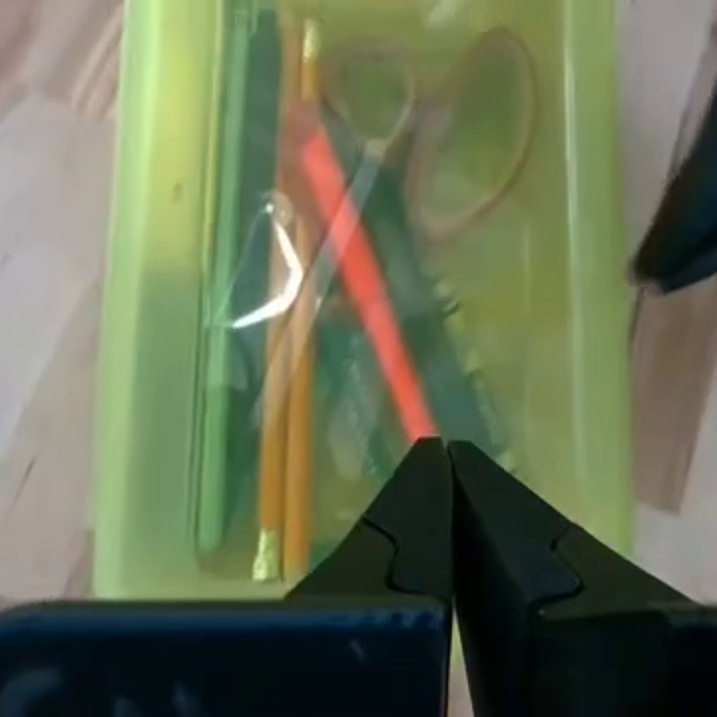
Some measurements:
(1) sideways move needed to align with the red pen @ 363,279?
Solution: left: 2.2 centimeters
(2) What's the remaining forward stroke to the red pen @ 363,279?
Solution: about 11.2 centimeters
